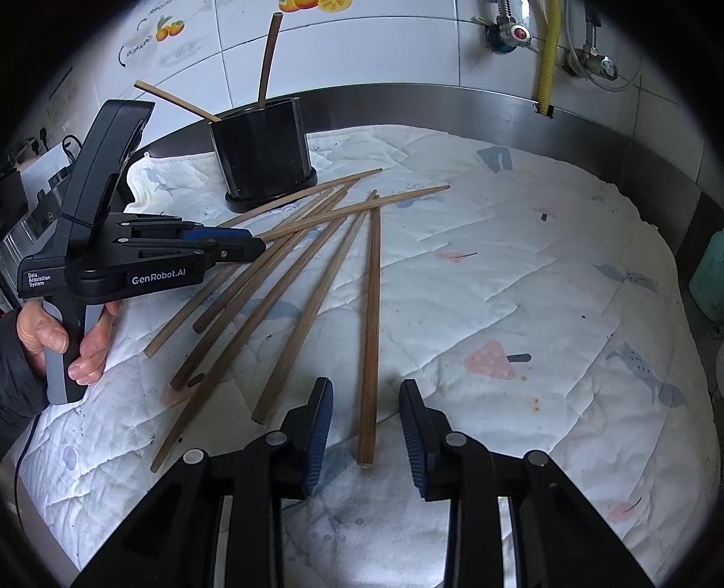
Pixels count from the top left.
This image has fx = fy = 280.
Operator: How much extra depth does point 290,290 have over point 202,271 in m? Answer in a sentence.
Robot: How much farther point 290,290 is than point 202,271 from the camera: 0.043 m.
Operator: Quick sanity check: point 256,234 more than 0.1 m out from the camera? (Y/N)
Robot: Y
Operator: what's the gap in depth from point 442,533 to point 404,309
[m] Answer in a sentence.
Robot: Relative to the camera, point 404,309 is deeper than point 442,533 by 0.081 m.
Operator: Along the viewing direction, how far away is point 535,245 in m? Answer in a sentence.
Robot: The image puts point 535,245 at a depth of 0.196 m.
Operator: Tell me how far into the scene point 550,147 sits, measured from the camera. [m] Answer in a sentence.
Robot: Point 550,147 is at a depth of 0.276 m.
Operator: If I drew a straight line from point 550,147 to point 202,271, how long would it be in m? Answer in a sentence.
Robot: Point 550,147 and point 202,271 sit about 0.437 m from each other.
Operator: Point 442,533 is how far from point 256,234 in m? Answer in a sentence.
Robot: The real-world distance between point 256,234 and point 442,533 is approximately 0.243 m.
